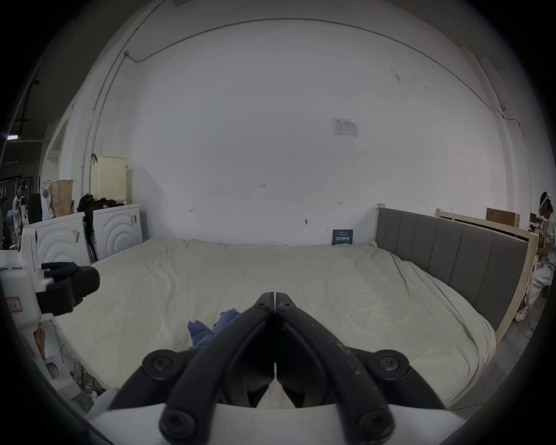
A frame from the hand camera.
**If I'm looking through this camera, how far away is point column 263, row 166?
[A] 1.0 ft [B] 4.1 ft [C] 2.0 ft [D] 8.2 ft**
B

**Please compute the straight-line distance between point column 263, row 166 and point column 311, row 191.
[A] 0.8 ft [B] 1.4 ft**
B

**At what distance from the camera does point column 349, row 300 appear?
[A] 1.7 ft [B] 0.8 ft**
A

**how far past point column 177, row 330 is point column 244, row 79, depth-wise
[A] 1.3 ft [B] 2.5 ft [C] 0.7 ft**
B

